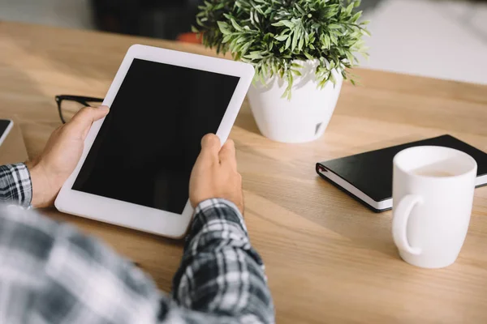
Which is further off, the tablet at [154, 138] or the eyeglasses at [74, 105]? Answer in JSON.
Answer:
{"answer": "eyeglasses"}
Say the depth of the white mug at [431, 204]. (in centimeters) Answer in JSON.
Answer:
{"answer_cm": 95.0}
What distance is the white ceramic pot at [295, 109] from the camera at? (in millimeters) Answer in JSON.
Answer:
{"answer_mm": 1212}
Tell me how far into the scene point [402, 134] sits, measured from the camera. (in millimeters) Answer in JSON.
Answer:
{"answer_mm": 1273}
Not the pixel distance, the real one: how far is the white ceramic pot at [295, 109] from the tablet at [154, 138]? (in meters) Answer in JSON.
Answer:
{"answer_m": 0.204}
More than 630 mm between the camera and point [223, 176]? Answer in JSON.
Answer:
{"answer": true}
